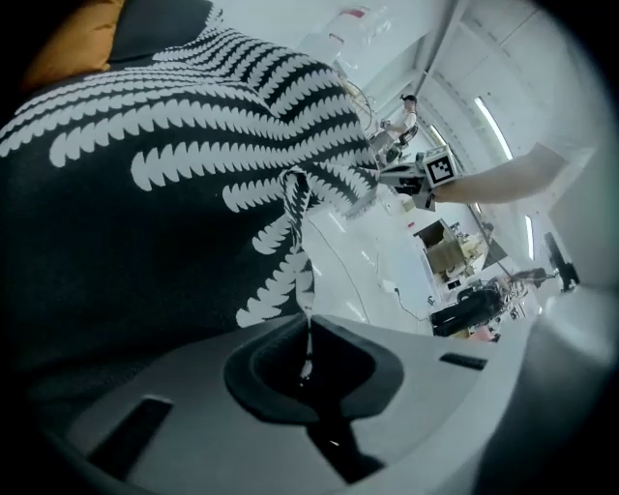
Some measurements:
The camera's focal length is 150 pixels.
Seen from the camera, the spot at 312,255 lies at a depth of 0.80 metres.
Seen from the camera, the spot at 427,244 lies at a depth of 2.26 metres.
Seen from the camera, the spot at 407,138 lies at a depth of 1.74 metres.
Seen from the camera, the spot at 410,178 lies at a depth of 0.32 metres.
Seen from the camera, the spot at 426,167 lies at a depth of 0.27 metres.
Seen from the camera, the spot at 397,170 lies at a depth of 0.35 metres.
